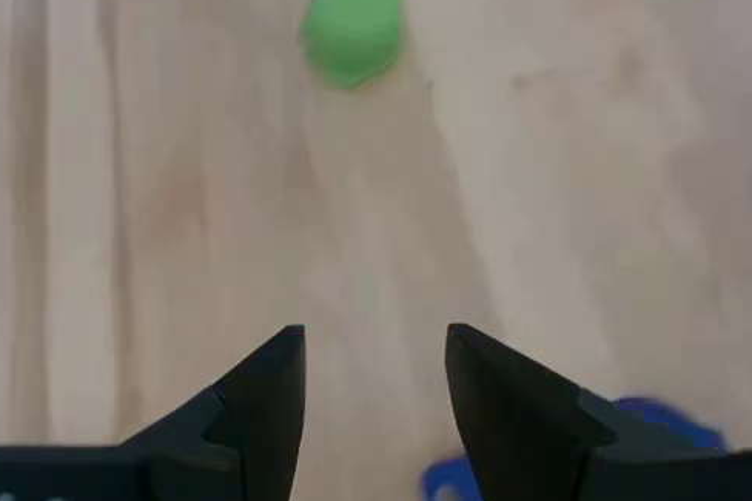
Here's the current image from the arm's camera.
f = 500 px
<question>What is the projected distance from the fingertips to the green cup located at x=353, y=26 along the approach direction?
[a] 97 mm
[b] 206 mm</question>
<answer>b</answer>
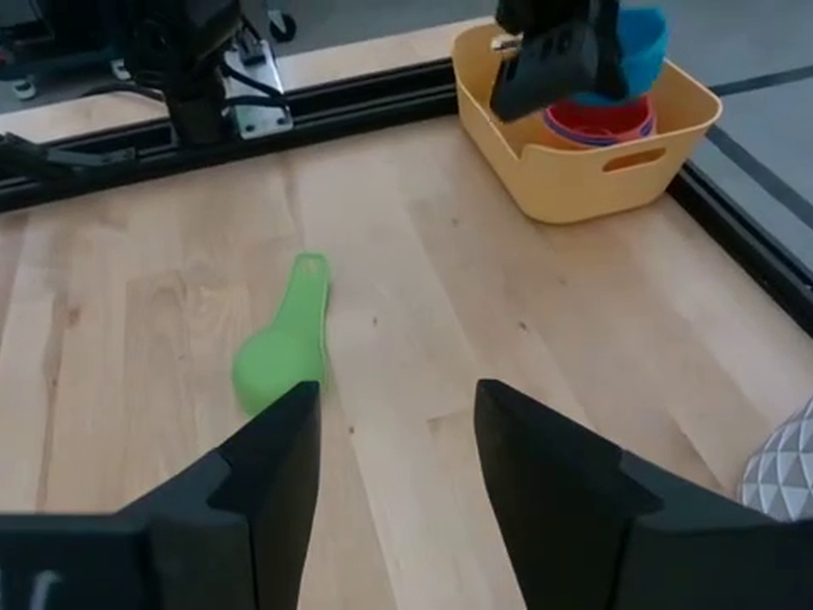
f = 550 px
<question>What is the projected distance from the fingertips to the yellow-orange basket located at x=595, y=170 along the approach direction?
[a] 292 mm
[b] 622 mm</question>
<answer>a</answer>
